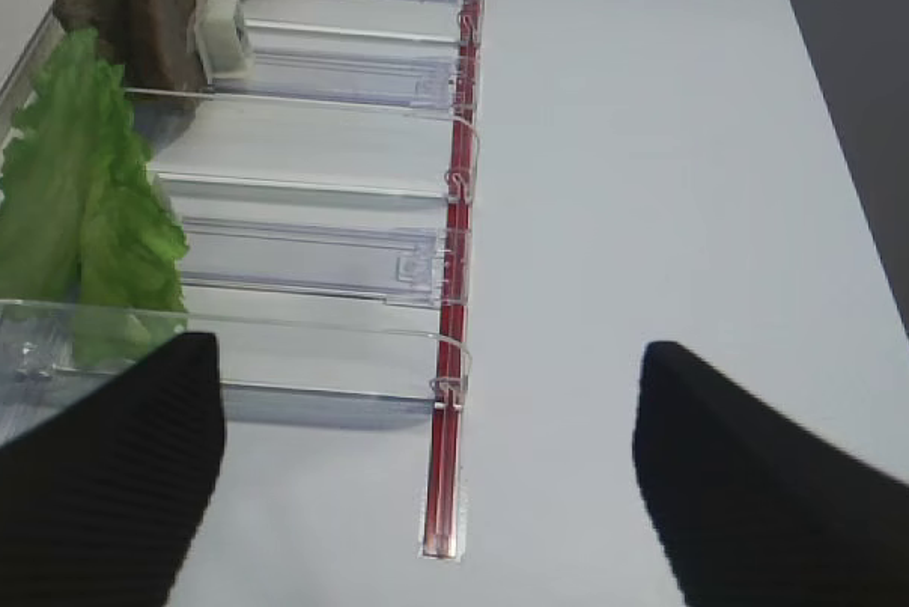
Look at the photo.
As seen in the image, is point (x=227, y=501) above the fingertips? No.
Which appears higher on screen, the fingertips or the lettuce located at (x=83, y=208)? The lettuce located at (x=83, y=208).
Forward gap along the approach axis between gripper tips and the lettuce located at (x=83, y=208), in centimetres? Approximately 15 cm.
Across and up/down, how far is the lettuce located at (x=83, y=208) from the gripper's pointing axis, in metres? Left by 0.13 m, down by 0.03 m.
